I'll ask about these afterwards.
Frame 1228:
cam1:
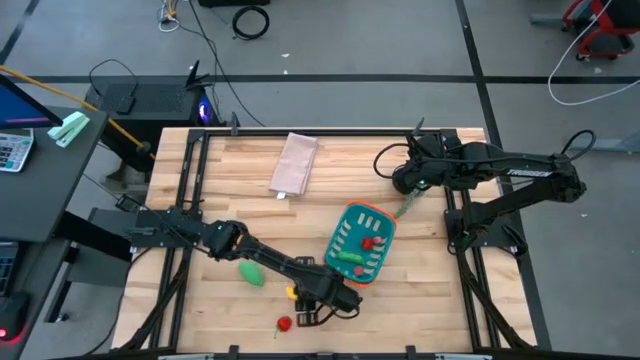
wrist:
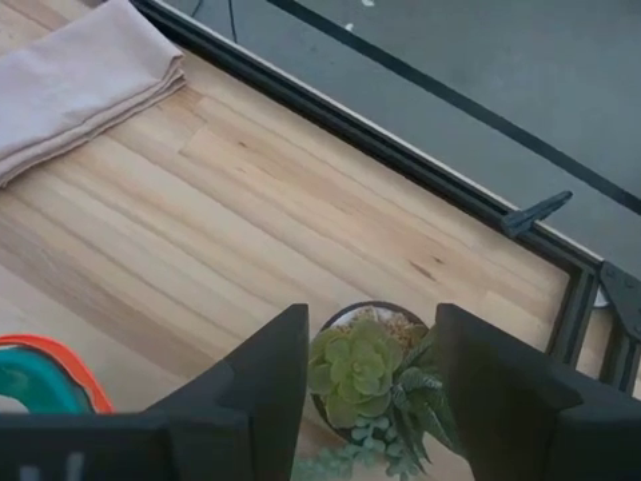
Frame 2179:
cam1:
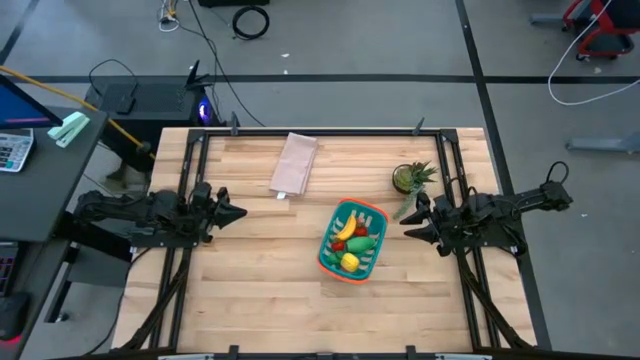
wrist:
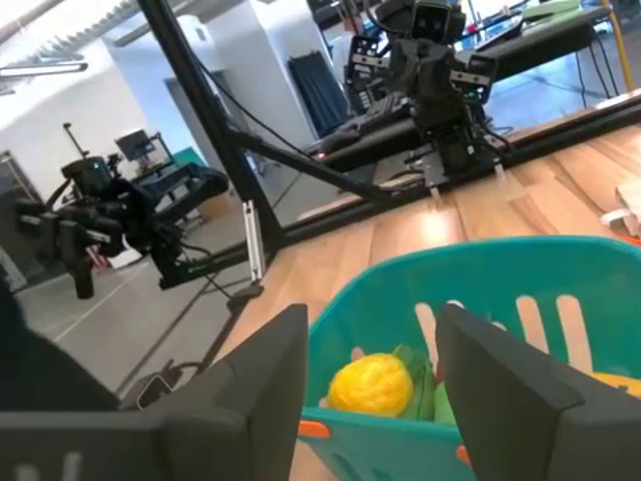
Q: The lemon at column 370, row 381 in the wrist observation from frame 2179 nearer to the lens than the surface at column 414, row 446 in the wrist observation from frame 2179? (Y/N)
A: N
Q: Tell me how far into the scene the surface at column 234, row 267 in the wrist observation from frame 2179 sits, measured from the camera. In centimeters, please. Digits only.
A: 85.2
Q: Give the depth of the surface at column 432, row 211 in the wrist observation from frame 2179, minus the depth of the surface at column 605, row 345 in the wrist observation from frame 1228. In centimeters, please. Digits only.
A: 27.5
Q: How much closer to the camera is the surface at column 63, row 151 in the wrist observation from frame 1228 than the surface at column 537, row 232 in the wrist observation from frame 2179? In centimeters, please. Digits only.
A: 7.8
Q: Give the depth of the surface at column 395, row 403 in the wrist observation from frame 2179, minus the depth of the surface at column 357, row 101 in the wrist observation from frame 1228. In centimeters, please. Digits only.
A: -129.7
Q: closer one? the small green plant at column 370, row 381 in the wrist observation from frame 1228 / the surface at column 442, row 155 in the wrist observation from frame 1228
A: small green plant at column 370, row 381 in the wrist observation from frame 1228
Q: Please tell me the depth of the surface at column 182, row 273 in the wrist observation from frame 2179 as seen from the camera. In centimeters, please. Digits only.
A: 90.3
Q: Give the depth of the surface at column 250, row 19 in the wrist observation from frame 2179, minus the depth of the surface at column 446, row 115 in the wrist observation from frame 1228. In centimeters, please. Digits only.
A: 363.7
